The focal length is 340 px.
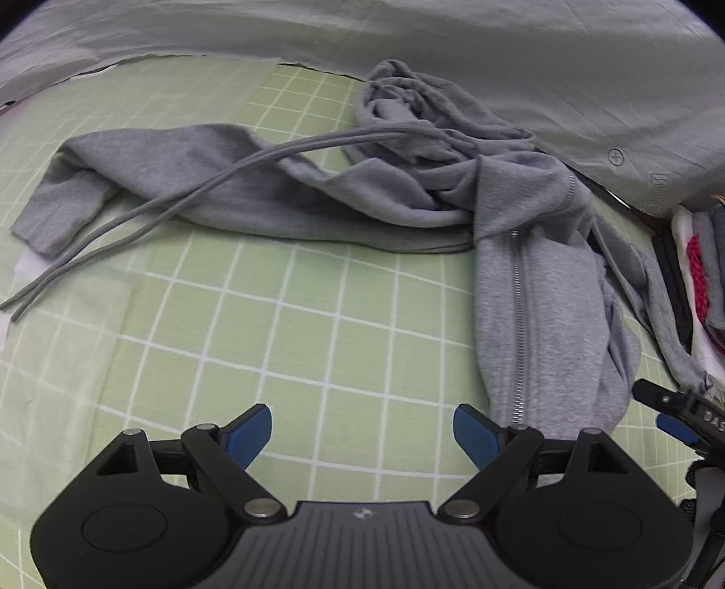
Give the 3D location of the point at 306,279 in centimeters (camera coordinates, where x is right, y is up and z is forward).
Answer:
(-4.1, 3.2, 23.0)

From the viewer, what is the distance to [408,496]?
18.6 centimetres

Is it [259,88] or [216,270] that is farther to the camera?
[259,88]

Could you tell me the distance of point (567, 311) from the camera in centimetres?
21.1

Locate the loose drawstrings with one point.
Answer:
(136,221)

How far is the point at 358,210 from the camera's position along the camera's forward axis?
0.225 metres

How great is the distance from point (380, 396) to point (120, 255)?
210mm

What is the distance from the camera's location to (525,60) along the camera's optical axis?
0.317 metres

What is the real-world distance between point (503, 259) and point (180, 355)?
0.783 feet

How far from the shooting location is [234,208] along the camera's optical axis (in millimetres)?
218

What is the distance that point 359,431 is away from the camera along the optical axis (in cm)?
19.8

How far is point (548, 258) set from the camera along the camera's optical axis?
0.236 m

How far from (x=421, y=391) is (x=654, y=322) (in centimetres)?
37.0

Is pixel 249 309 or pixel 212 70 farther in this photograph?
pixel 212 70

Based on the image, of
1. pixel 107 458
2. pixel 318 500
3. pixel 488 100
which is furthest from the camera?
pixel 488 100

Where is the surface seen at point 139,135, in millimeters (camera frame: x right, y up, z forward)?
(-169, 143, 182)

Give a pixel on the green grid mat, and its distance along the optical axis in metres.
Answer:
(280, 326), 0.211 metres

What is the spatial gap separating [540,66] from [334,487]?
1.770 ft

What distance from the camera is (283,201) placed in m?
0.230
